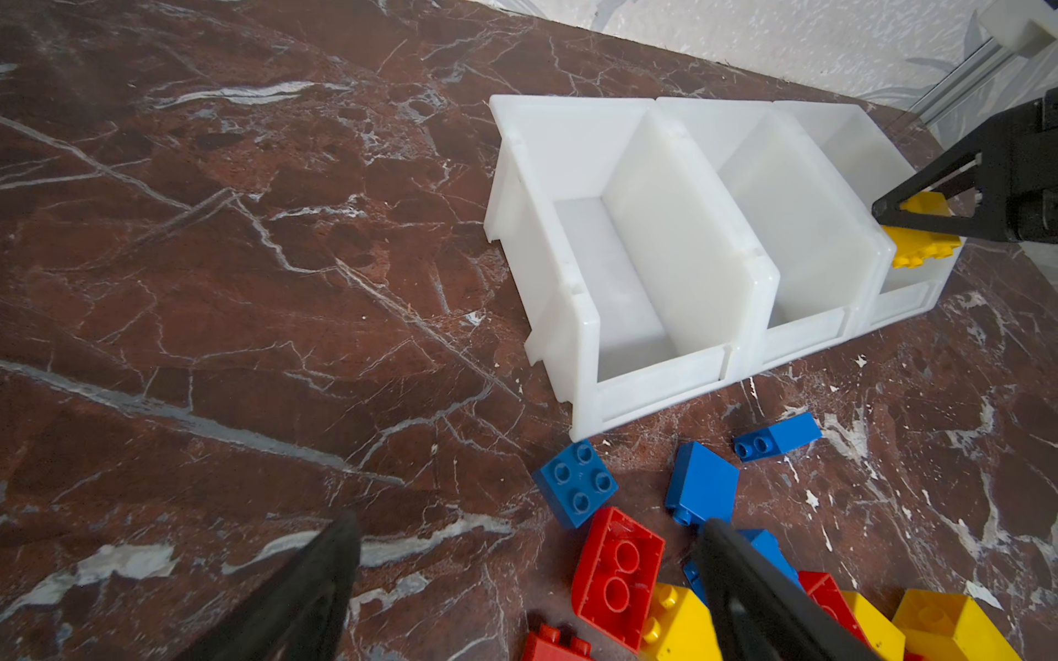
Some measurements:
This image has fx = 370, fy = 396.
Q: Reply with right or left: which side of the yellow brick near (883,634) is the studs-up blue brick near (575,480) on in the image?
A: Left
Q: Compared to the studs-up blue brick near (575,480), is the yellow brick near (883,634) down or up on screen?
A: Down
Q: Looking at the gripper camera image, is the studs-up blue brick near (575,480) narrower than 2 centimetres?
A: No
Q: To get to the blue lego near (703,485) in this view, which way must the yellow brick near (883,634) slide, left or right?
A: Left
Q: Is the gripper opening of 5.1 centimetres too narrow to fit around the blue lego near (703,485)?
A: No
